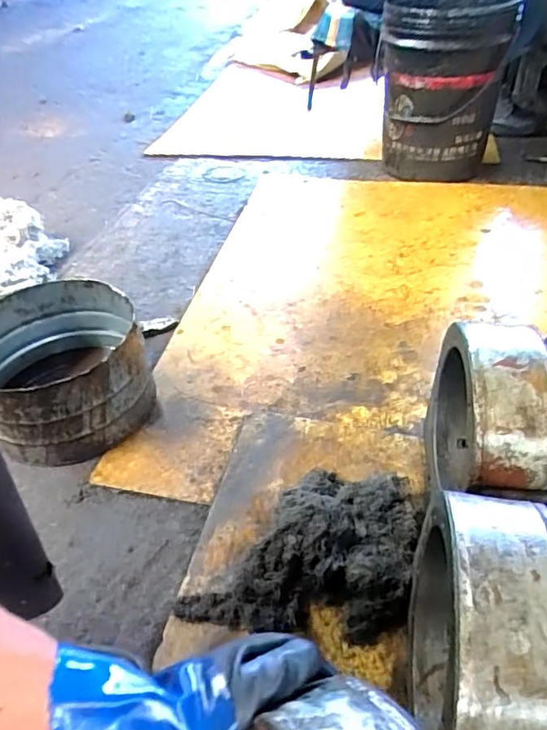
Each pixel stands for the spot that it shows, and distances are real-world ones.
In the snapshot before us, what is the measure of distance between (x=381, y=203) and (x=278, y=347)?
0.586m

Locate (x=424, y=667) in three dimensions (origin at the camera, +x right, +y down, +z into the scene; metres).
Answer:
(0.140, 0.280, 0.510)

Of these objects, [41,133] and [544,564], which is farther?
[41,133]

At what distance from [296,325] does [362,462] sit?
0.334m

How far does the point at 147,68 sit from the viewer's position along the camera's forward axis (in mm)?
2468

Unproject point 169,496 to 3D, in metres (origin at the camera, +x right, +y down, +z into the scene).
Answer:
(-0.140, 0.176, 0.735)

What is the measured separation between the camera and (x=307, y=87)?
203.1 centimetres

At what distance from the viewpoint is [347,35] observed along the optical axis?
1.723 metres

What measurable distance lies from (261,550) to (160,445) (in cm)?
26.1

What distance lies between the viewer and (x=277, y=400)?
2.859 ft

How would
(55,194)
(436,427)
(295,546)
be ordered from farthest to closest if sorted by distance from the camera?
(55,194)
(436,427)
(295,546)

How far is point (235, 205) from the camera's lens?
4.541 ft

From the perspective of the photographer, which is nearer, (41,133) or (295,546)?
(295,546)

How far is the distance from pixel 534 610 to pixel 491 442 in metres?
0.182

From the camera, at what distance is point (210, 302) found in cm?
108.5

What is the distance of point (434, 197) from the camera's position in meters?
1.355

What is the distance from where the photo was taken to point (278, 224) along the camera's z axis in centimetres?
130.8

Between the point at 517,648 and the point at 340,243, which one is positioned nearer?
the point at 517,648

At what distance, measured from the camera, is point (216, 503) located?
28.40 inches

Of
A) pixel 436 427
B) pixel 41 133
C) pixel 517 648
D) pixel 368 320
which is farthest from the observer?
pixel 41 133

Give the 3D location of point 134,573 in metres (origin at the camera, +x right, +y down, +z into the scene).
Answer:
(-0.165, 0.249, 0.650)

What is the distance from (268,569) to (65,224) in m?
1.120

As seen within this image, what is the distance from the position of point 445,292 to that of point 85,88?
1.939 metres
